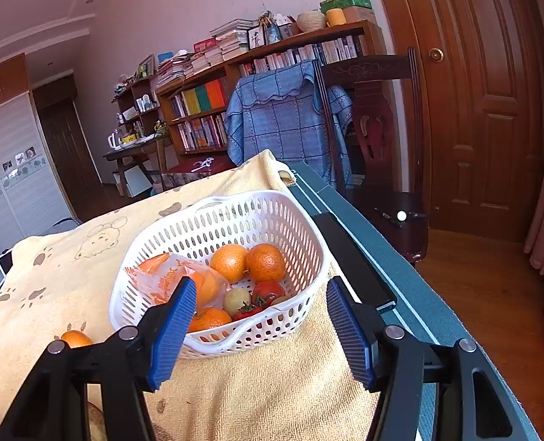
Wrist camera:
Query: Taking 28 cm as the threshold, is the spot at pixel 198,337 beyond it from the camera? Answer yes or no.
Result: No.
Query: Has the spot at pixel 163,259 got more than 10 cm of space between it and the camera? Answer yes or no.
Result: Yes.
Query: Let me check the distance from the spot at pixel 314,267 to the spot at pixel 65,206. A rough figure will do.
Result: 382 cm.
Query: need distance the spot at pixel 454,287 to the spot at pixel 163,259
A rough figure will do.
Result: 118 cm.
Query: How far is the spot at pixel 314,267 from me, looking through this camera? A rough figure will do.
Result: 19 cm.
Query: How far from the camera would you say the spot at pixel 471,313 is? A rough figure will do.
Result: 79 cm.
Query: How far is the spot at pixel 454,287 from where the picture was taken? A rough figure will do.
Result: 93 cm.
